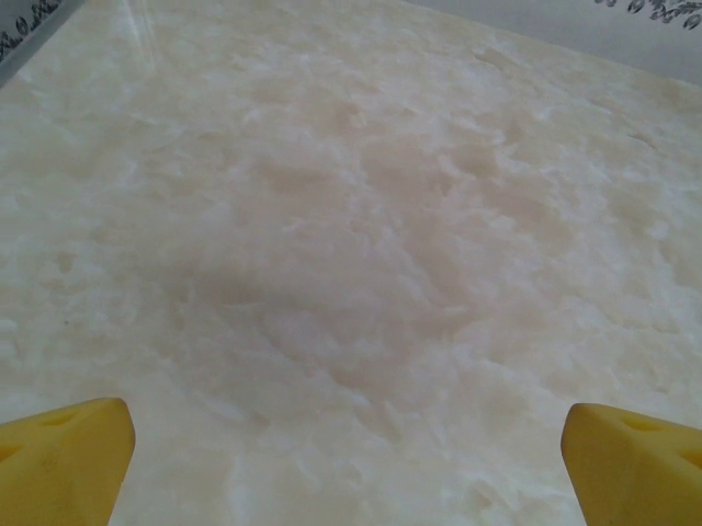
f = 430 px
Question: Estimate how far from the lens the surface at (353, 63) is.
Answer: The surface at (353, 63) sits about 38.1 cm away.

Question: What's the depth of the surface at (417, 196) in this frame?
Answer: Somewhere near 31.6 cm.

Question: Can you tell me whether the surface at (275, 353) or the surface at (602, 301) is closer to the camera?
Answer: The surface at (275, 353) is closer.

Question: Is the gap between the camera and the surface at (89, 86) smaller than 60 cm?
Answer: yes

